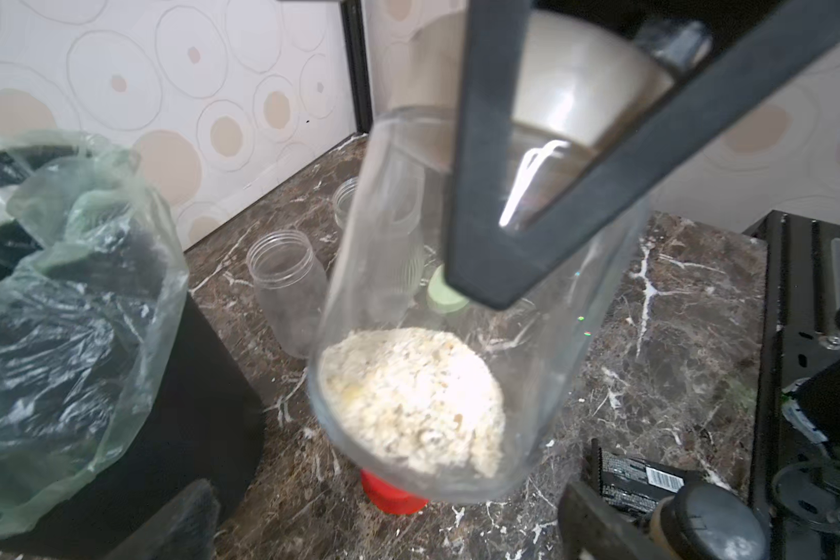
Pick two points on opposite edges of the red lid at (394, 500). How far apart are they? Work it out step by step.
Physical size ≈ 5.0 cm
Edge pixels: (362, 485), (417, 511)
Size in pixels = √((417 - 362)² + (511 - 485)²) = 61 px
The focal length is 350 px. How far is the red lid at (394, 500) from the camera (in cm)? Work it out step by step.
Distance = focal length · physical size / size in pixels = 350 · 5.0 / 61 = 28.7 cm
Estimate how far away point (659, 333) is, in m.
0.39
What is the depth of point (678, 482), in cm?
28.3
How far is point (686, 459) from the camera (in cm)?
30.5
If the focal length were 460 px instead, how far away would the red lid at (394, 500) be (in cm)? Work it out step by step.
Distance = focal length · physical size / size in pixels = 460 · 5.0 / 61 = 37.7 cm
